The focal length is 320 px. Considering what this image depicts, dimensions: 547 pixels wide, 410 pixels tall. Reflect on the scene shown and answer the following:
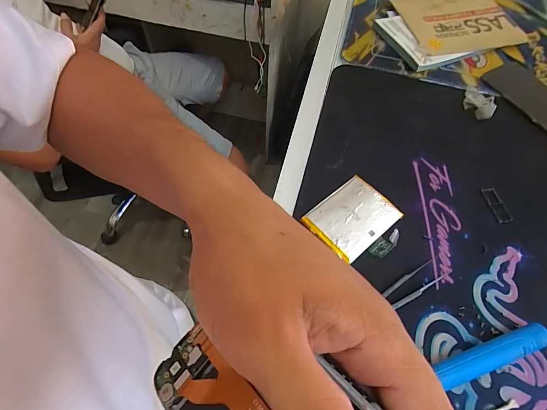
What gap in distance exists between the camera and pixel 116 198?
1133 millimetres

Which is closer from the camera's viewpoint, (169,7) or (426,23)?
(426,23)

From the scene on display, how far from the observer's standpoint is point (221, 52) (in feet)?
3.966

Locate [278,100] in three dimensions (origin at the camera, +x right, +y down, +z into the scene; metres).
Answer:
(0.020, -0.442, 1.347)

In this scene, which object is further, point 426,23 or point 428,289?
point 426,23

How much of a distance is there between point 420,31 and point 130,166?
469mm

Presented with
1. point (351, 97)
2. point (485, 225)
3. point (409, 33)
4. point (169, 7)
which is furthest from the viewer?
point (169, 7)

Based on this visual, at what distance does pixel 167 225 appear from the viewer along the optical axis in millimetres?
1413

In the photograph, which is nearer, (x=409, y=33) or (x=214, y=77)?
(x=409, y=33)

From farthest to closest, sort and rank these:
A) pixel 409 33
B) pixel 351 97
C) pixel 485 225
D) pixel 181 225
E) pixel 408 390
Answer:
pixel 181 225 → pixel 409 33 → pixel 351 97 → pixel 485 225 → pixel 408 390

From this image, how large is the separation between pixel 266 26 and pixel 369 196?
92.7cm

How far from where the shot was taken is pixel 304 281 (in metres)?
0.121

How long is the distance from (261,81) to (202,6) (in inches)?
11.95

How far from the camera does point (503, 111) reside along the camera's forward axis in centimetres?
39.5

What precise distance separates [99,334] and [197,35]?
3.870ft

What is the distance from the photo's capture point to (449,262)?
295 mm

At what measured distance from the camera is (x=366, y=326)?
119 mm

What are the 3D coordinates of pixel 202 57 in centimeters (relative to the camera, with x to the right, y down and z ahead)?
(-27.4, -57.3, 123.2)

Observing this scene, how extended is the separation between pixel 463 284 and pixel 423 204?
8.4cm

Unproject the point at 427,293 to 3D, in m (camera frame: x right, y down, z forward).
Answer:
(0.135, 0.078, 0.277)

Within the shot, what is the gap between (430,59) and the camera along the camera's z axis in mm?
423

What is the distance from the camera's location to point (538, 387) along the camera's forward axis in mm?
247

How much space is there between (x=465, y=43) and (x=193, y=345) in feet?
1.712
